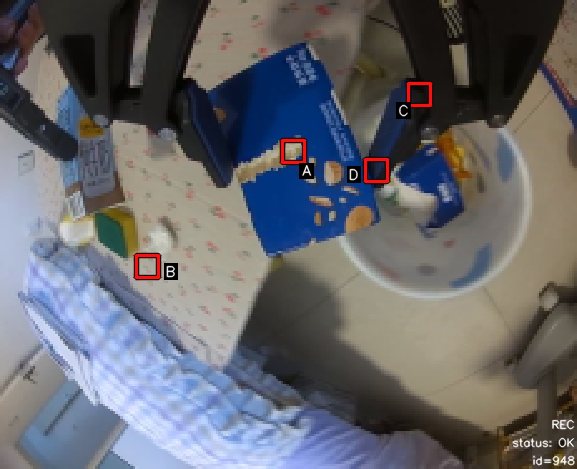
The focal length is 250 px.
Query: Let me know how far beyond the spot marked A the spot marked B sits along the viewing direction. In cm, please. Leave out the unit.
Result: 23.6
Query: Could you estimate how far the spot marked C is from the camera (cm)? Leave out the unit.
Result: 5.9
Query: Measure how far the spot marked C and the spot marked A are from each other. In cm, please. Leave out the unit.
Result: 5.7
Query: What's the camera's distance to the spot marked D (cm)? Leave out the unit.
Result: 9.8
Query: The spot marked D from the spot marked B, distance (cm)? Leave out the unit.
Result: 35.6
